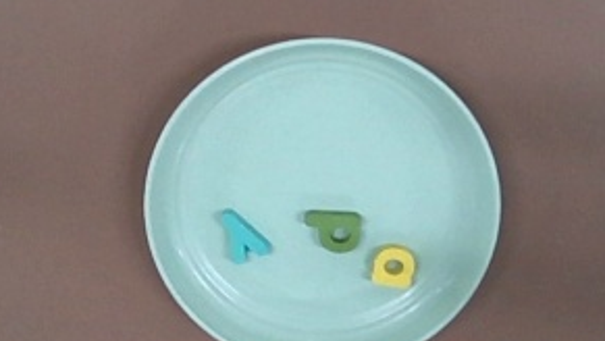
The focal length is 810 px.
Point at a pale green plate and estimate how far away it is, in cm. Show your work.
Position in the image: (310, 123)
Opposite edges: (146, 203), (500, 203)
Span in the image = 500 − 146 = 354 px
Real span ≈ 19.6 cm
Depth = focal length × real span / span in the image = 810 × 19.6 / 354 = 44.8 cm
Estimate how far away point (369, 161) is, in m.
0.457
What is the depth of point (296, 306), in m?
0.489
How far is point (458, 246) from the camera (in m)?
0.463
